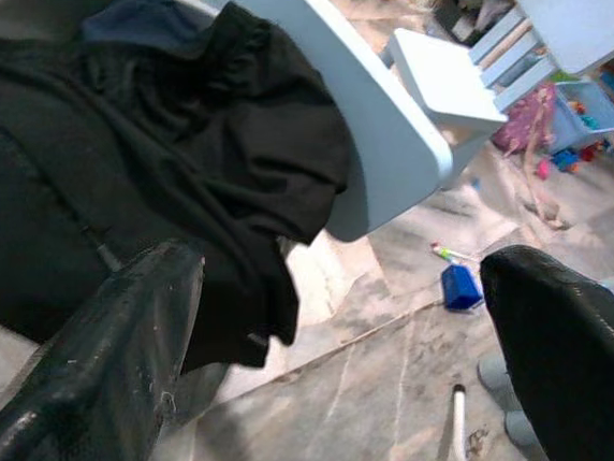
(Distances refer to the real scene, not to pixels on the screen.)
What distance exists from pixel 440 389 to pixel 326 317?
13.91 inches

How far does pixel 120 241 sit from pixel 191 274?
25.1cm

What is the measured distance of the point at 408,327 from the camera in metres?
1.137

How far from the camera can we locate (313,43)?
471mm

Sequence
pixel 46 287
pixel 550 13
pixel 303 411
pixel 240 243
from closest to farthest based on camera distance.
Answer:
1. pixel 46 287
2. pixel 240 243
3. pixel 303 411
4. pixel 550 13

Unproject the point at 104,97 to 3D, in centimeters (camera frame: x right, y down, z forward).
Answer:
(-18.2, -12.0, 38.7)

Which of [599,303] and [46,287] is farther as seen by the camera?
[46,287]

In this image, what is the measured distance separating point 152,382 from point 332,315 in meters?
1.017

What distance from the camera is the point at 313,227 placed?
1.253ft

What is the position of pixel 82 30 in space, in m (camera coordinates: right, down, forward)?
(-0.220, -0.196, 0.420)

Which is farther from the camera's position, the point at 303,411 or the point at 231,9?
the point at 303,411

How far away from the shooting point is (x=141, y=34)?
44.3 cm

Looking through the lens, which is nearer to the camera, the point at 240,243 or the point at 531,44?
the point at 240,243

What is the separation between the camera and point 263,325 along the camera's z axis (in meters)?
0.416

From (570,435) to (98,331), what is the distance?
78 millimetres

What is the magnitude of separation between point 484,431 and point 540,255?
3.921 feet

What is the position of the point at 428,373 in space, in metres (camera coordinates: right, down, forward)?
(0.316, 0.369, 1.100)

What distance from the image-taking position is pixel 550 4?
3.606 ft

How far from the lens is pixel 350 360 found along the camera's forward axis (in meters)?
1.036

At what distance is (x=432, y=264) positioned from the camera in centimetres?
126.3

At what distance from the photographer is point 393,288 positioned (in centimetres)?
117.3

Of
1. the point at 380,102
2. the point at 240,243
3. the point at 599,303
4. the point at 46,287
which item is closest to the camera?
the point at 599,303

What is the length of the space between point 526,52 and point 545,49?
2.24 inches
